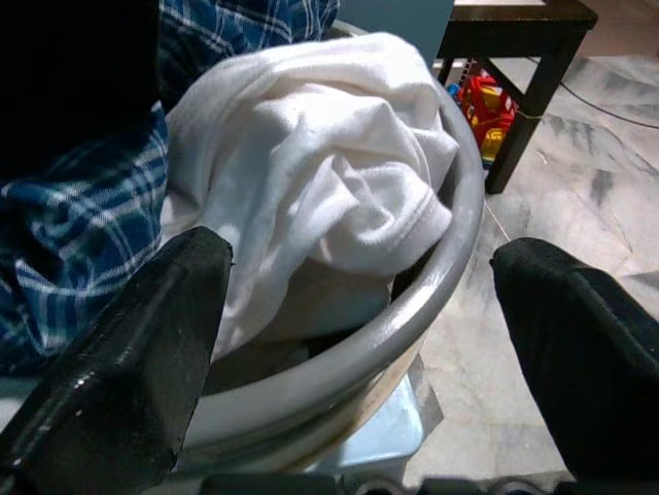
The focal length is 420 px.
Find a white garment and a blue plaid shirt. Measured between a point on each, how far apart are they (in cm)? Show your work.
White garment: at (330, 143), depth ≈ 13.4 cm
Blue plaid shirt: at (82, 207), depth ≈ 11.4 cm
Difference across the image ≈ 7.1 cm
Depth difference = 13.4 − 11.4 = 2.0 cm
Total distance = √(difference across the image² + depth difference²) = √(7.1² + 2.0²) = 7.4 cm
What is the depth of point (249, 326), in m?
0.137
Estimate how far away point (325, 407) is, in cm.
12.8
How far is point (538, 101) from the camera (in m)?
0.837
